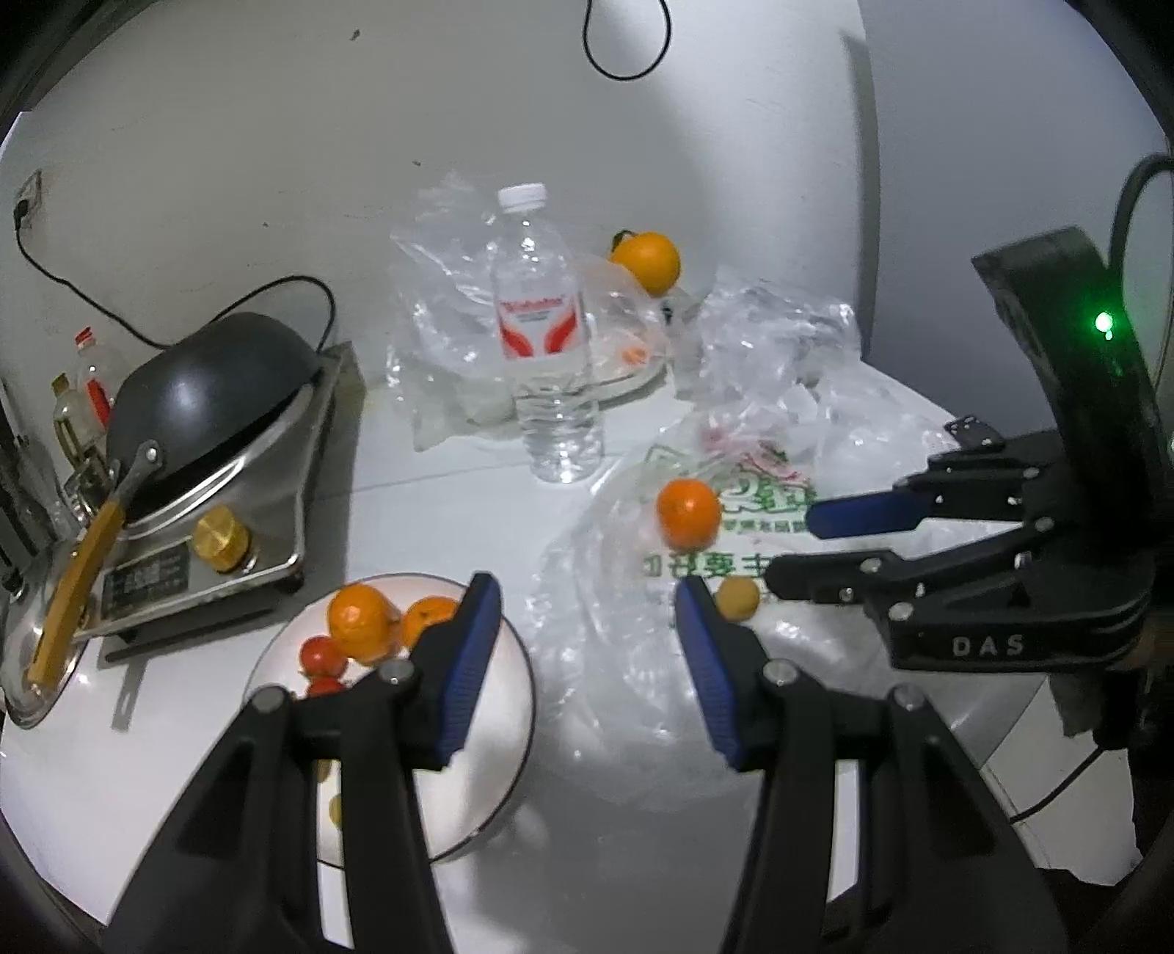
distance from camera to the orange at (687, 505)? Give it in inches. 10.6 in
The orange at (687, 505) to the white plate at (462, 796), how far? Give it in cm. 20.5 cm
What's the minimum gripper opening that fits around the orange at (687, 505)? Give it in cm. 3.9 cm
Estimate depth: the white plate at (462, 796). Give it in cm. 16.4 cm
